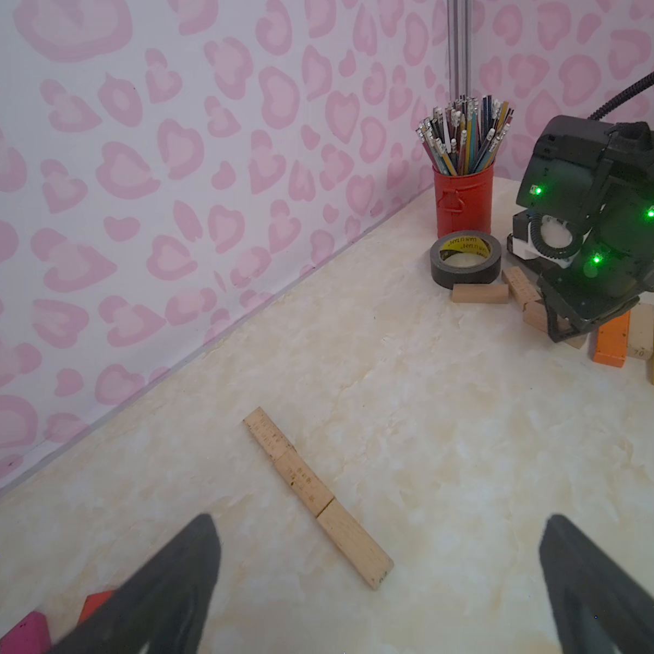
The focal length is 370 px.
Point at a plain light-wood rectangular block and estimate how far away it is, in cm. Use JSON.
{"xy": [468, 294], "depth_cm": 50.9}
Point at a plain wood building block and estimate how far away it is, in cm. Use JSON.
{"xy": [642, 344], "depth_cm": 40.4}
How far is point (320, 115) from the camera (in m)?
0.58
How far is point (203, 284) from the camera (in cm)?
55.2
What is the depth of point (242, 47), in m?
0.48
